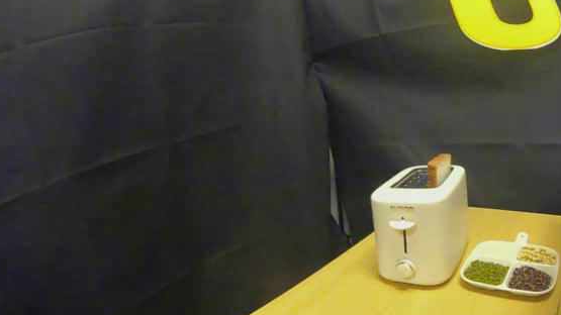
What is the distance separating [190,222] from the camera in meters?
0.74

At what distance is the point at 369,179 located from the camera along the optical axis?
1010 millimetres

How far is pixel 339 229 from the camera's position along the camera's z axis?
1.05 m

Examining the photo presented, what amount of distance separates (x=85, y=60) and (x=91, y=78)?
5.7cm

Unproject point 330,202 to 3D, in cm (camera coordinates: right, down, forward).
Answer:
(15.7, 16.2, 103.6)

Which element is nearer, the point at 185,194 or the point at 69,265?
the point at 69,265

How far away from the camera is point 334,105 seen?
1.07m

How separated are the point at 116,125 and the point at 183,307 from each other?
50.7cm

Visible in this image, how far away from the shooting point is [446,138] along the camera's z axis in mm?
807

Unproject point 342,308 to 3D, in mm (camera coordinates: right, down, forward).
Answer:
(88, 246, 421)

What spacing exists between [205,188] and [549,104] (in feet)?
2.83

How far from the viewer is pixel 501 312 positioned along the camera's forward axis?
0.31 meters

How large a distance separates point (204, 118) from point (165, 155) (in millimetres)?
145

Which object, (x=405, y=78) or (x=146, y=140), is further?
(x=405, y=78)

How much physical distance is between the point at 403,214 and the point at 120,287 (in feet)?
1.97

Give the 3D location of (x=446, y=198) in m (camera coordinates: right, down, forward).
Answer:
(0.231, 0.056, 0.419)

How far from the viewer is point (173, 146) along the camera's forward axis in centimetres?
74.0

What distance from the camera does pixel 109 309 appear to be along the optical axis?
1.918 feet

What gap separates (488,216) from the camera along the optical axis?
24.49 inches

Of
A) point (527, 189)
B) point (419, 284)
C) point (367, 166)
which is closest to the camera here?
point (419, 284)

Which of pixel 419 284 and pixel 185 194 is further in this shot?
pixel 185 194

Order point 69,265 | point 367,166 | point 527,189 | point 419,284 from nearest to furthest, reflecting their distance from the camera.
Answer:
point 419,284
point 69,265
point 527,189
point 367,166

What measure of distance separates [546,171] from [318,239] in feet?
2.30
